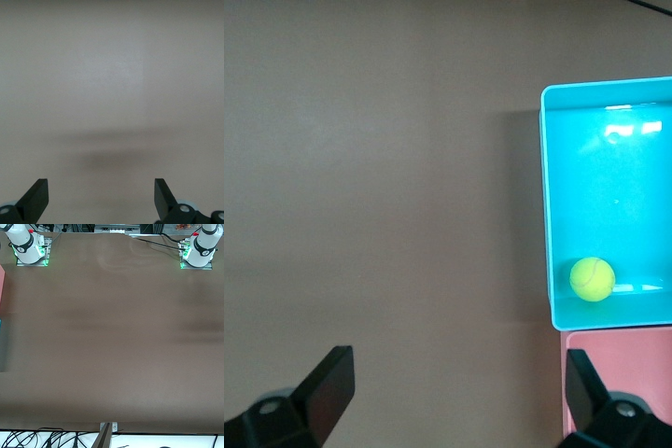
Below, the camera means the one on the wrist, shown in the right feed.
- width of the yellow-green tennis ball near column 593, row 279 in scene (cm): 6.6
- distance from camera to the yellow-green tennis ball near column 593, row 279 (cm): 52.5
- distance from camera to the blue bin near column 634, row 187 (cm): 56.0
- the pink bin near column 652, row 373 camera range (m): 0.595
